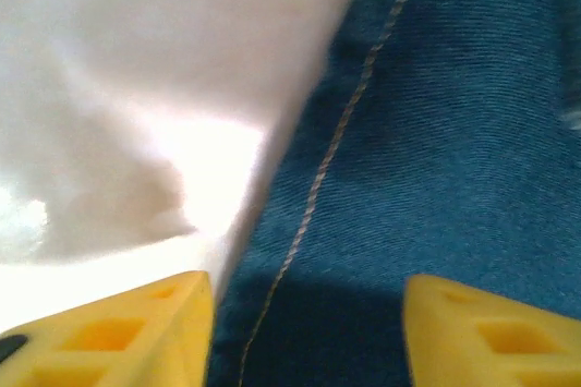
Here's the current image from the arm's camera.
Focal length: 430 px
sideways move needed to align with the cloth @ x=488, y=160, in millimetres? 52mm to the right
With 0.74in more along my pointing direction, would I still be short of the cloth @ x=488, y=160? yes
